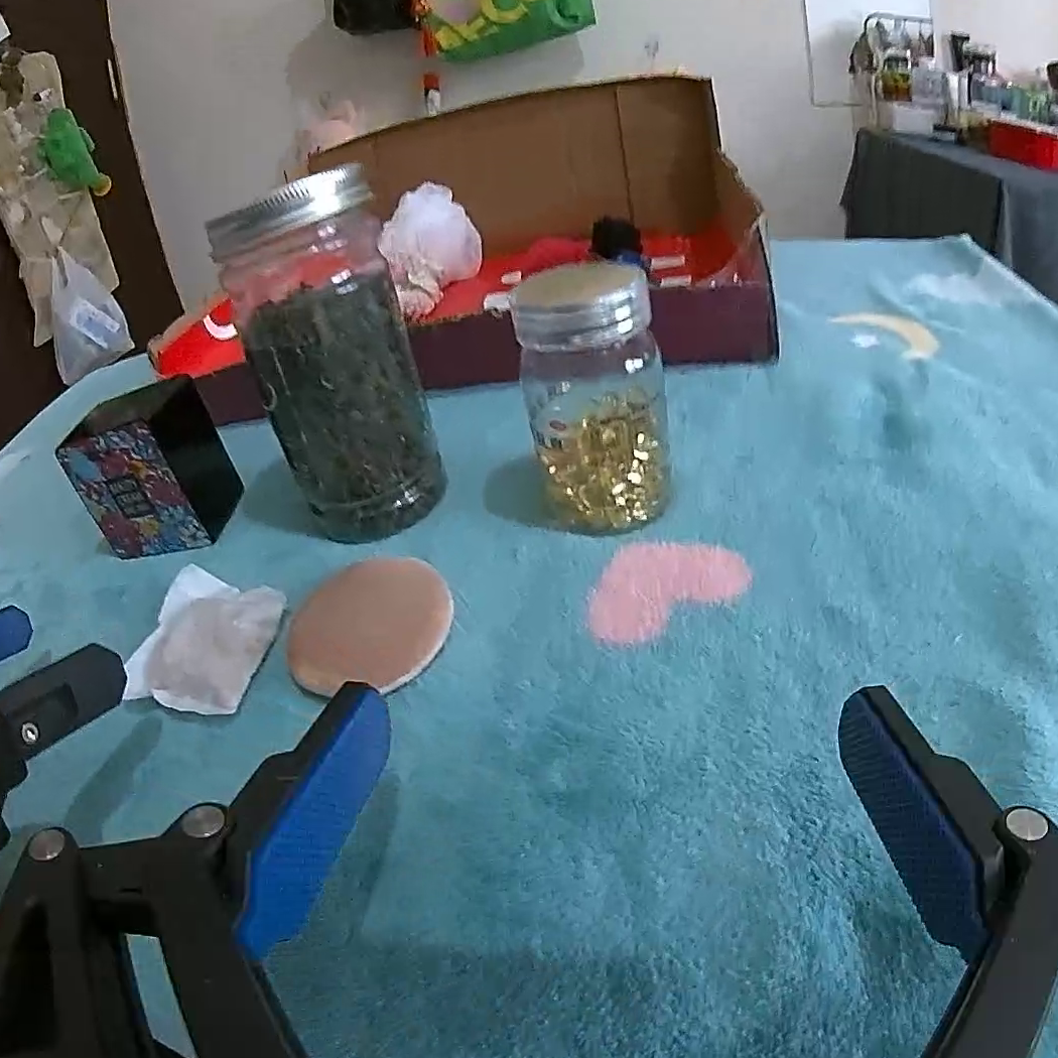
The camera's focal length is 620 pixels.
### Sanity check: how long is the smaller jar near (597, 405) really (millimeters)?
86

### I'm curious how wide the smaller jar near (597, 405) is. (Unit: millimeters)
43

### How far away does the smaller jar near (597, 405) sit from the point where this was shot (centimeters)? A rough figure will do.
18

